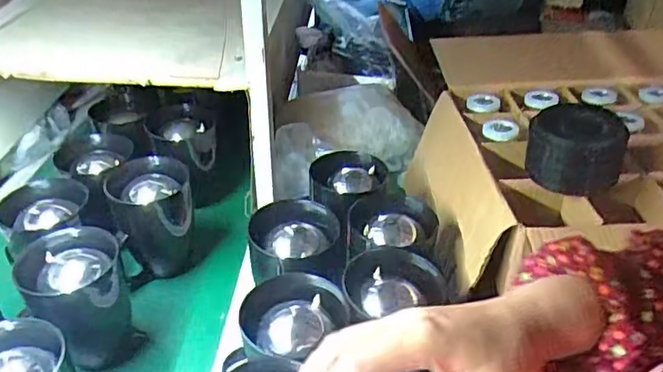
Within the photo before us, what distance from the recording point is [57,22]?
1039mm

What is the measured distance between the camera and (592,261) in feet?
1.19

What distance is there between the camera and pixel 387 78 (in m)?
1.41

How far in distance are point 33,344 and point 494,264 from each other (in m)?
0.55

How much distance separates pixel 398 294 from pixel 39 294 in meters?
0.44

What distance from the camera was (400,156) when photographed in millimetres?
1214

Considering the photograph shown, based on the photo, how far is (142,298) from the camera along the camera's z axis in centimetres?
89.6

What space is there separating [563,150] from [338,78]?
2.692ft

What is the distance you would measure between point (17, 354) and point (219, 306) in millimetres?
356

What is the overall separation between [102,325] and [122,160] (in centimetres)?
28.7

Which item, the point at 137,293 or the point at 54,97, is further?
the point at 54,97

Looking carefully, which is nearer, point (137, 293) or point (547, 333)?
point (547, 333)

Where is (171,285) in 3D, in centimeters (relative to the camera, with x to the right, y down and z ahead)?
(-27.2, 17.0, 94.6)

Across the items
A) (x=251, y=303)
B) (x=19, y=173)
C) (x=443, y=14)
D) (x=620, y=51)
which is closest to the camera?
(x=251, y=303)

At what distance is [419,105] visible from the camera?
4.743 feet

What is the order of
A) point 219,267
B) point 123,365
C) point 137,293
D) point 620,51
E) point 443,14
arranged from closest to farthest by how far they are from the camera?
point 123,365
point 137,293
point 219,267
point 620,51
point 443,14

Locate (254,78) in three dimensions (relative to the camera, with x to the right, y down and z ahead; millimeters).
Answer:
(-120, -168, 871)

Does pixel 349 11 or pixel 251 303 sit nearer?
pixel 251 303

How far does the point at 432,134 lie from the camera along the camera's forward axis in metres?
1.08

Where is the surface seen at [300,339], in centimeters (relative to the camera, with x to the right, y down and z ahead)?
(-3.6, 18.0, 65.0)

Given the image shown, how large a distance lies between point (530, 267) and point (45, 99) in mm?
1205

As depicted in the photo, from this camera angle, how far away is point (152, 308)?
0.89m

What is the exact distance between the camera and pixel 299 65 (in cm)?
142.6
